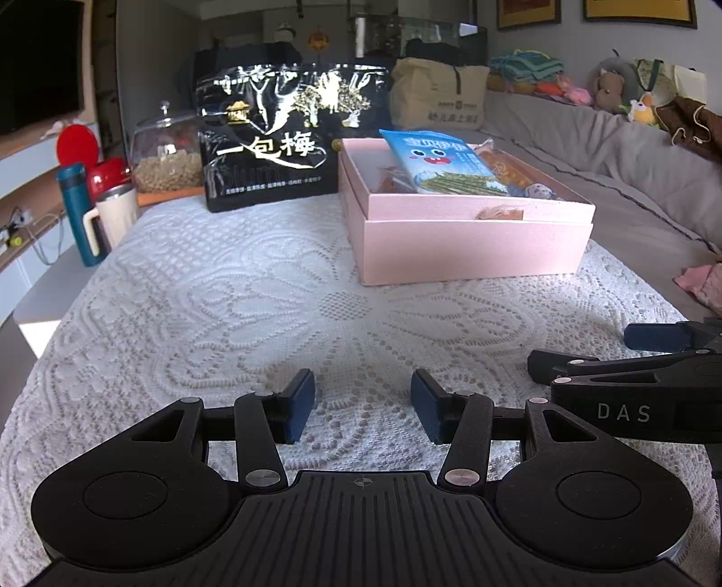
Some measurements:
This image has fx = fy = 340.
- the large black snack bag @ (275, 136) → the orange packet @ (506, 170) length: 0.253 metres
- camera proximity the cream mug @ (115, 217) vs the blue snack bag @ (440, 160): The blue snack bag
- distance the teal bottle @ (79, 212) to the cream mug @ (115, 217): 0.103 metres
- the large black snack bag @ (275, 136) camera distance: 0.340 metres
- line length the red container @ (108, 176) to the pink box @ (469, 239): 1.195 metres
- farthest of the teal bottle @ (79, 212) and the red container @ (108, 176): The red container
